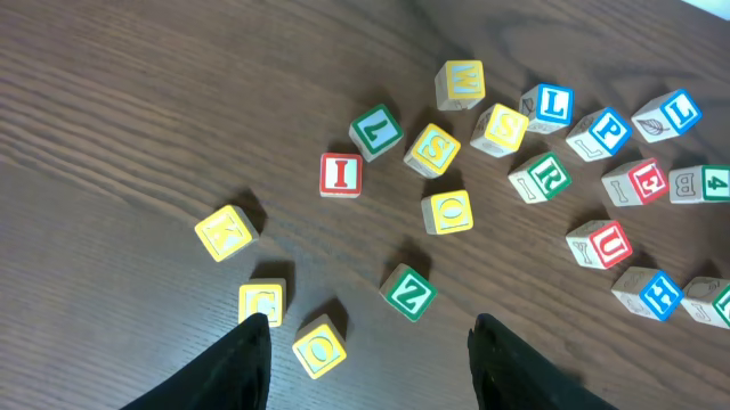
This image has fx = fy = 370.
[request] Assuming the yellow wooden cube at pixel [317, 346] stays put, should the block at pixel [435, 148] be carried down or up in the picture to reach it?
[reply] down
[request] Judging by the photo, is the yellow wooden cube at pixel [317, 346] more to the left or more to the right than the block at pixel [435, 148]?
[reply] left
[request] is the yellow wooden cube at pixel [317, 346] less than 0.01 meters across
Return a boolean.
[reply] False
